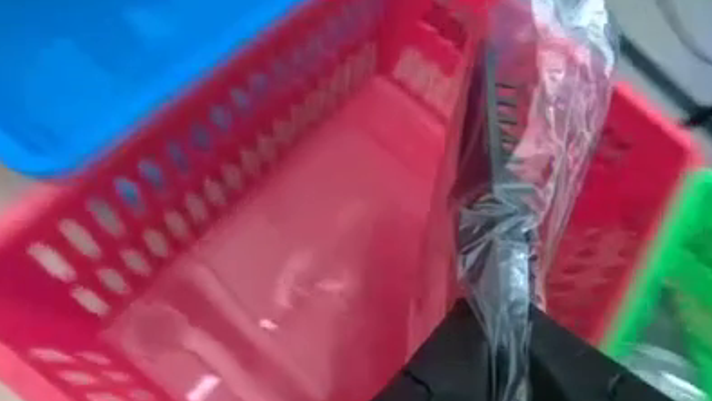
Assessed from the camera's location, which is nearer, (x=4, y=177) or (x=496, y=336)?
(x=496, y=336)

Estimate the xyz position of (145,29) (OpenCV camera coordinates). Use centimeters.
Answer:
(-6.2, -5.1, 18.8)

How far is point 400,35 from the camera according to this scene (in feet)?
0.590

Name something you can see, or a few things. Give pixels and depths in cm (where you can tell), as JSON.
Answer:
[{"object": "red tray", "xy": [230, 284], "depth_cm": 16.2}, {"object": "clear-wrapped packet", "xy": [534, 109]}]

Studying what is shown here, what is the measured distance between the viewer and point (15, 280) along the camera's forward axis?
10.9 cm

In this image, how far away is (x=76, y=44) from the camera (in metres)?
0.182

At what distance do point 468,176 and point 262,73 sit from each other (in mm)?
56

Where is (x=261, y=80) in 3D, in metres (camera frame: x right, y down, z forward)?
(-0.021, -0.027, 0.138)

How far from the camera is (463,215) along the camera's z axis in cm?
10.3

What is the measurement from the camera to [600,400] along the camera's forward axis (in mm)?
64

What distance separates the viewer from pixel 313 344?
0.527ft

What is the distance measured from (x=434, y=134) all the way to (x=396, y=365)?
0.076 meters

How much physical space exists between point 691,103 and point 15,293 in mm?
1655

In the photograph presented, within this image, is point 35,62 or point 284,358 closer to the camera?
point 284,358

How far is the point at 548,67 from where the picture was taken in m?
0.107

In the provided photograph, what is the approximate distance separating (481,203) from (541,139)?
0.016 metres

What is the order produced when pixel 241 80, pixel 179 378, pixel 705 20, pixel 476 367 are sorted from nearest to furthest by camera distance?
pixel 476 367
pixel 241 80
pixel 179 378
pixel 705 20

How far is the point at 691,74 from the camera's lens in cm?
149.5
